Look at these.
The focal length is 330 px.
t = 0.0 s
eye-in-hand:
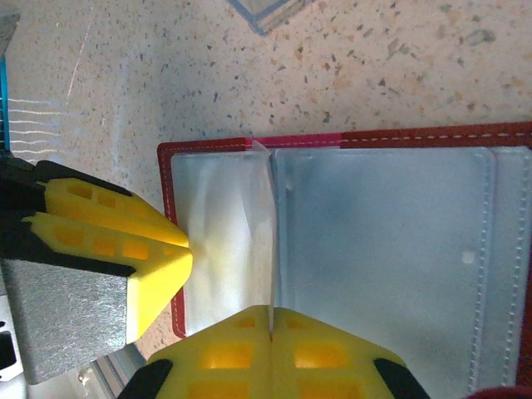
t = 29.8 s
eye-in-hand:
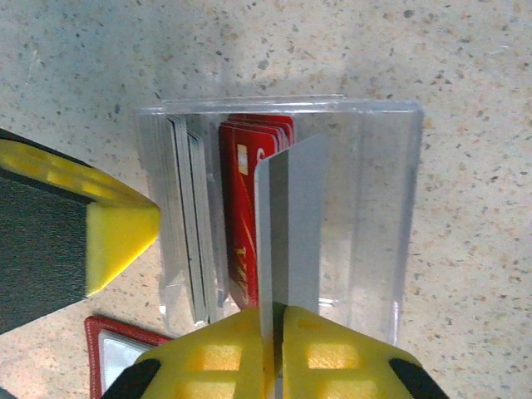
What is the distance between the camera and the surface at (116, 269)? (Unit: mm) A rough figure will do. 118mm
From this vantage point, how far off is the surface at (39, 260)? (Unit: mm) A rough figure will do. 100mm
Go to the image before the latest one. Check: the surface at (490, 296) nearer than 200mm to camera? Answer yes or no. yes
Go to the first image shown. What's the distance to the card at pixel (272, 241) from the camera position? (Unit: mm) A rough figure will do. 125mm
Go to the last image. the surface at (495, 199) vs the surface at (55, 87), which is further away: the surface at (55, 87)
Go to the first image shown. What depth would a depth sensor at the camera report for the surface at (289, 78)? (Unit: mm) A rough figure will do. 115mm
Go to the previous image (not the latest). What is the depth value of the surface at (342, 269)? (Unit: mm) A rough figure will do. 108mm
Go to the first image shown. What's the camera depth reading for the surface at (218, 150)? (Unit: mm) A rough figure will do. 143mm
